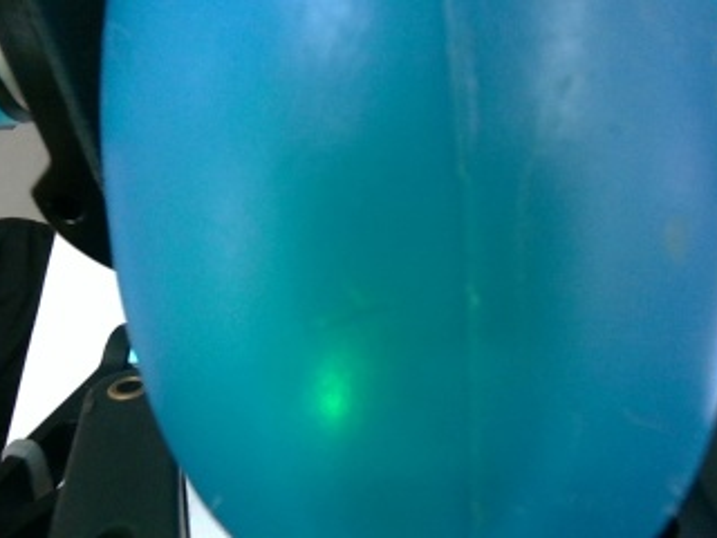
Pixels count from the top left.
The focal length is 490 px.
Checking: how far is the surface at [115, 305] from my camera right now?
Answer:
Around 230mm
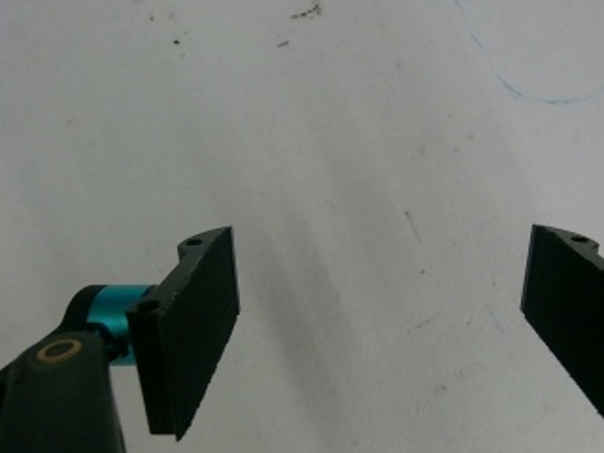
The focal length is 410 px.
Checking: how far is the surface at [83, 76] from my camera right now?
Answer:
Around 164mm
